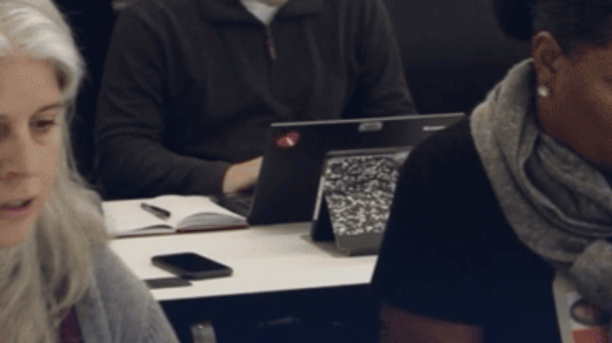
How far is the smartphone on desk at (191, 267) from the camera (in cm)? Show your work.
Edges: (156, 266), (228, 266)
True size ≈ 12.2 cm
Apparent size = 228 − 156 = 72 px
Focal length ≈ 1510 px
Depth = focal length × true size ÷ apparent size = 1510 × 12.2 ÷ 72 = 255.9 cm
